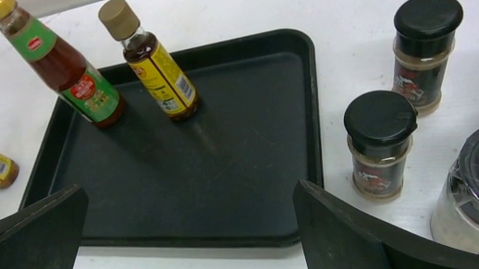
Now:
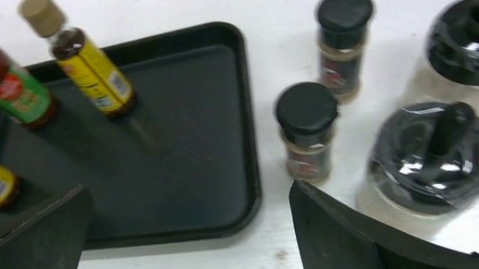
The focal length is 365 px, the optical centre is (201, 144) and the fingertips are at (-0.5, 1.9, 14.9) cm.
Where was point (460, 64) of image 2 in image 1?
out of view
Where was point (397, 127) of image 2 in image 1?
out of view
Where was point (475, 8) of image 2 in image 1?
out of view
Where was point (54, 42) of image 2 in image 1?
[127, 46]
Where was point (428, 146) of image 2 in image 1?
out of view
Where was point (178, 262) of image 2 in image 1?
[233, 268]
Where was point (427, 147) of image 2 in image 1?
out of view
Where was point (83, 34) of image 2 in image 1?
[155, 38]
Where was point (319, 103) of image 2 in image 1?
[393, 112]
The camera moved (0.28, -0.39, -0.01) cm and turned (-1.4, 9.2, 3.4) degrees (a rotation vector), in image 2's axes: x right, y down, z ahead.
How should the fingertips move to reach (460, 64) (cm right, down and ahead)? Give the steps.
Match in image 1: out of view, so can't triangulate
Depth ≈ 22.1 cm
Right of the camera ≈ 16.0 cm
Down from the camera ≈ -4.9 cm
From the fingertips = (right, down, depth) - fingertips = (16.0, -4.9, 22.1) - (-0.5, 1.9, 14.9) = (16.5, -6.8, 7.2) cm
Between the fingers? no
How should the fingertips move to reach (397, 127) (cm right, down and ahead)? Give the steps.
Match in image 1: out of view, so can't triangulate
Depth ≈ 20.7 cm
Right of the camera = (x - centre x) × depth / focal length = (397 - 201) × 20.7 / 365 = 11.1 cm
Down from the camera = (y - centre y) × depth / focal length = (127 - 144) × 20.7 / 365 = -1.0 cm
From the fingertips = (right, down, depth) - fingertips = (11.1, -1.0, 20.7) - (-0.5, 1.9, 14.9) = (11.6, -2.9, 5.8) cm
Between the fingers? no
